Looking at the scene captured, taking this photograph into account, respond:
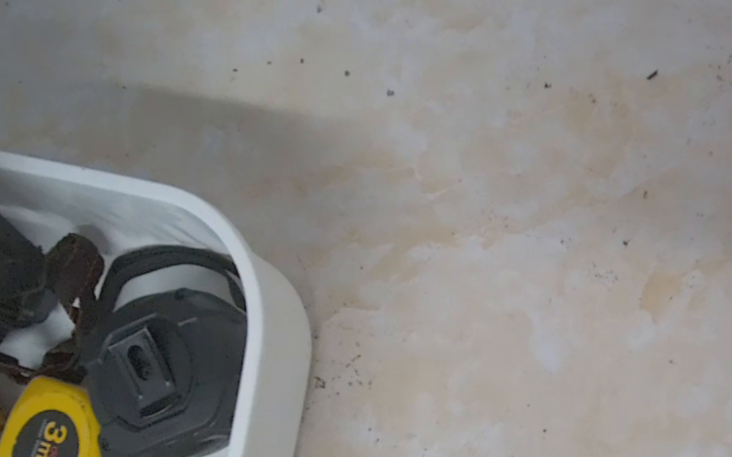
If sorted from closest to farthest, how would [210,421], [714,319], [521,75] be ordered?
[714,319]
[210,421]
[521,75]

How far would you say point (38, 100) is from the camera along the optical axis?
0.381 meters

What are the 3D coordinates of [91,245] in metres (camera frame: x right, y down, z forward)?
(-0.119, 0.012, 0.331)

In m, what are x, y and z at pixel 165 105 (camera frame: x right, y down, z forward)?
(-0.089, -0.049, 0.354)

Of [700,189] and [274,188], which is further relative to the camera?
[274,188]

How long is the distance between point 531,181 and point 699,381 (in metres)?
0.109

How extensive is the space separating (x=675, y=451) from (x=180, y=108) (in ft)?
0.905

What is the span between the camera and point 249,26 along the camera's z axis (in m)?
0.347

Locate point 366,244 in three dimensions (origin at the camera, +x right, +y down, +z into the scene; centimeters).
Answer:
(0.2, 0.8, 29.8)

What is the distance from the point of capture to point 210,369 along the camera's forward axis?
0.866ft

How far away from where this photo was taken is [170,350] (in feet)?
0.890

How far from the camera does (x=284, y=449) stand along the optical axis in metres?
0.262

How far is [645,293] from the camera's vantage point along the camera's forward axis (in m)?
0.245

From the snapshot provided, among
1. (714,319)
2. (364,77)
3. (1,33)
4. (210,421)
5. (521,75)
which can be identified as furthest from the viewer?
(1,33)

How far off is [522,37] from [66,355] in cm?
24.9

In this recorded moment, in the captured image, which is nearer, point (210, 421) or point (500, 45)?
point (210, 421)

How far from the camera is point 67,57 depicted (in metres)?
0.380

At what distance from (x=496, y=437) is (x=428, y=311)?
61mm

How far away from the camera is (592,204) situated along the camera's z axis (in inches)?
10.39

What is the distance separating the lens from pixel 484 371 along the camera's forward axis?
263 millimetres

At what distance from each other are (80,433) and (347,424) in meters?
0.109

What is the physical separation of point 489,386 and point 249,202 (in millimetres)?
140

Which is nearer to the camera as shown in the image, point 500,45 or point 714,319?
point 714,319
